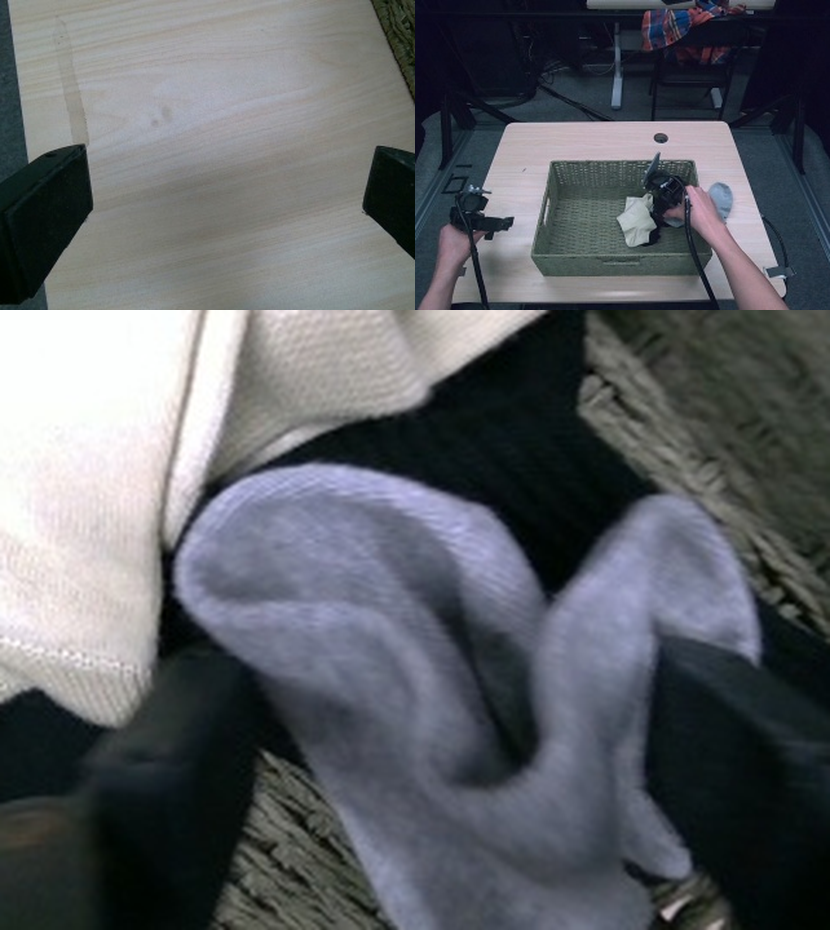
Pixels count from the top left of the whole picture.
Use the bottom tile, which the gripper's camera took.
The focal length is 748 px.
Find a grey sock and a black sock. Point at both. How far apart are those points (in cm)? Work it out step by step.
Grey sock: at (433, 747), depth ≈ 8.1 cm
Black sock: at (484, 421), depth ≈ 9.8 cm
Gap across the image ≈ 4.1 cm
Depth gap = 9.8 - 8.1 = 1.7 cm
Total distance = √(gap across the image² + depth gap²) = √(4.1² + 1.7²) = 4.4 cm
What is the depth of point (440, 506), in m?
0.076
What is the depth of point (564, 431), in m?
0.099
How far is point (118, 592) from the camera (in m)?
0.100
